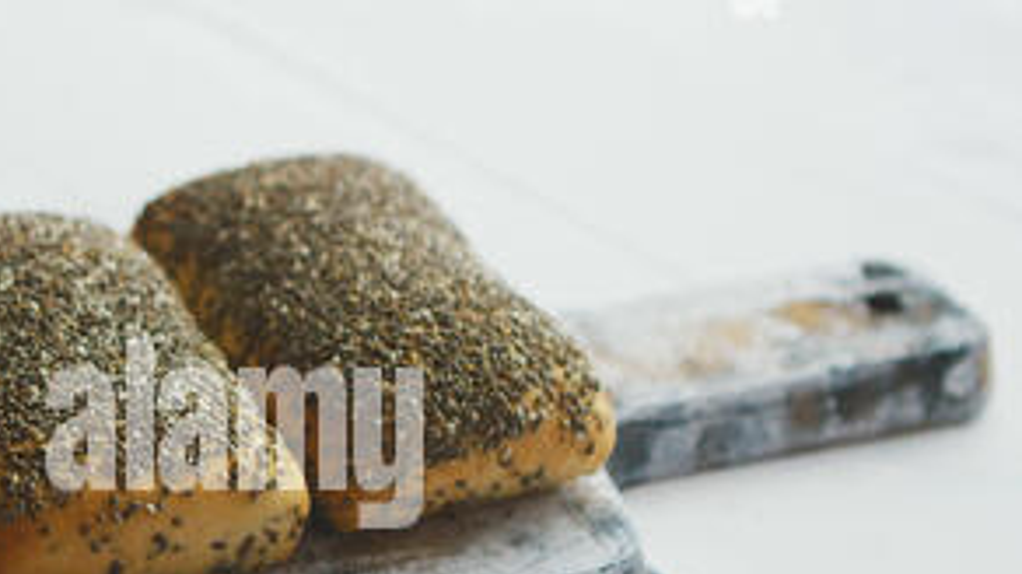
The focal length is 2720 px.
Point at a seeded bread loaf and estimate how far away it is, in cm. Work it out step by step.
Pixel: (383, 316)
Edges: (180, 187), (603, 460)
Span in pixels = sqrt((603 - 180)^2 + (460 - 187)^2) = 503 px
Real span ≈ 11.7 cm
Depth = focal length * real span / span in pixels = 2720 * 11.7 / 503 = 63.3 cm
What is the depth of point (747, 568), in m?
0.66
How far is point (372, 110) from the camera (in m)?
0.91
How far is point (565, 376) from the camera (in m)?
0.62
